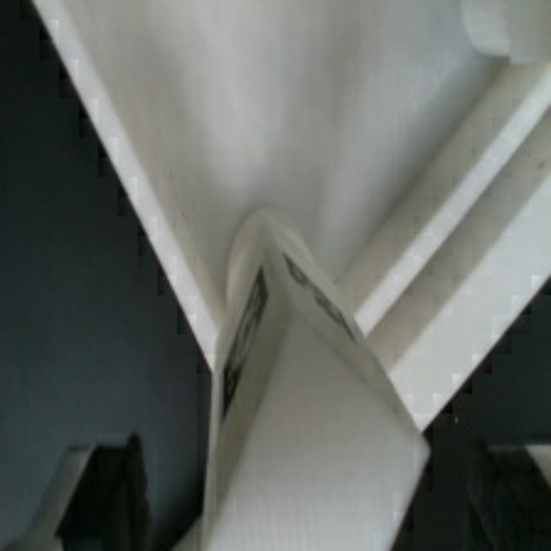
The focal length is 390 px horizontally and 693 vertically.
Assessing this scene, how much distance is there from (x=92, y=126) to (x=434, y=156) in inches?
5.35

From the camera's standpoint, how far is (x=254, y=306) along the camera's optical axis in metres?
0.095

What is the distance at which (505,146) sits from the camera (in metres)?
0.142

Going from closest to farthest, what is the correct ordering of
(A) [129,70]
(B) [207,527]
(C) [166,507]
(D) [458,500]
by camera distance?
(B) [207,527] < (A) [129,70] < (C) [166,507] < (D) [458,500]

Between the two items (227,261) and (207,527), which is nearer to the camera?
(207,527)

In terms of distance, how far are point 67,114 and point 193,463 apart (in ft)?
0.306

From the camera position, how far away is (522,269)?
0.149 metres

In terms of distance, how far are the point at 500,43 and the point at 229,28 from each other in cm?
10.0

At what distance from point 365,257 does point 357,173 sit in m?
0.020

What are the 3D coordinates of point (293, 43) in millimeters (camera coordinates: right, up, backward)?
(6, 49, -149)

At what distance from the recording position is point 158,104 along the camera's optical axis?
14.5cm

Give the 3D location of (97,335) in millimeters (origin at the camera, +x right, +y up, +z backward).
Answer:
(-73, -15, -156)

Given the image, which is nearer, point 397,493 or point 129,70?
point 397,493

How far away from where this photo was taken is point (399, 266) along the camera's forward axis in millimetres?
143

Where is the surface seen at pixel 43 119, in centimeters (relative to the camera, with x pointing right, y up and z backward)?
(-8.6, 3.1, -14.2)

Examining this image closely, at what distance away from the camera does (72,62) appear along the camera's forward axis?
0.114 m

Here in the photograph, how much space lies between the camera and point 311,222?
160mm

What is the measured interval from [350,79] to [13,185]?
0.129m

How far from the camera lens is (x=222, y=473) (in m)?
0.074

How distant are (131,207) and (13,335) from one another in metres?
0.054

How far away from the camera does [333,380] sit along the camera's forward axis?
6.8 cm

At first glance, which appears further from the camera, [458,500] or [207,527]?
[458,500]

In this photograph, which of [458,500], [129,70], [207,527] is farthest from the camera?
[458,500]
